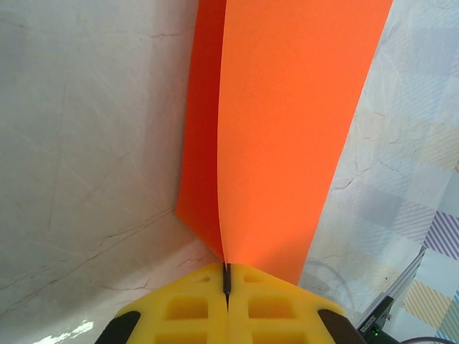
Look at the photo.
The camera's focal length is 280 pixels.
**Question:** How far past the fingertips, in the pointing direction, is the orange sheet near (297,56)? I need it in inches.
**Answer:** Around 1.5 inches.

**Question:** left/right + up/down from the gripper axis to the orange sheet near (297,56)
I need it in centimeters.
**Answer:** 2.4 centimeters right, then 6.6 centimeters up.

